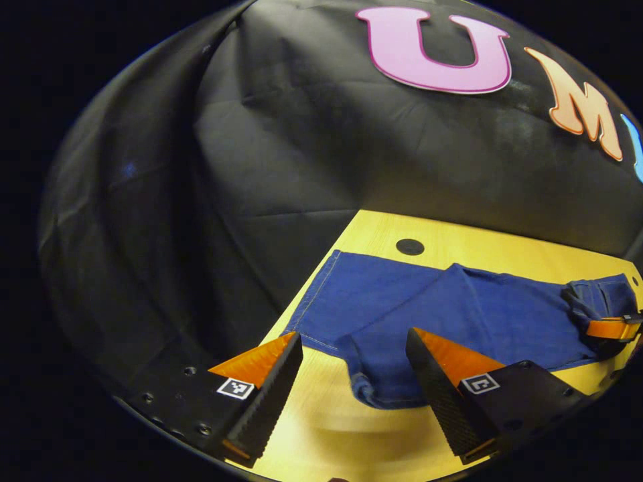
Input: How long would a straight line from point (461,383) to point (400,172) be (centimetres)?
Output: Best guess: 44.4 cm.
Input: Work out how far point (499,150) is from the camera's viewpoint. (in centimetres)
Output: I'd say 28.0 cm.
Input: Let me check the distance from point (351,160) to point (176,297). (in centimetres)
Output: About 59.7 cm apart.
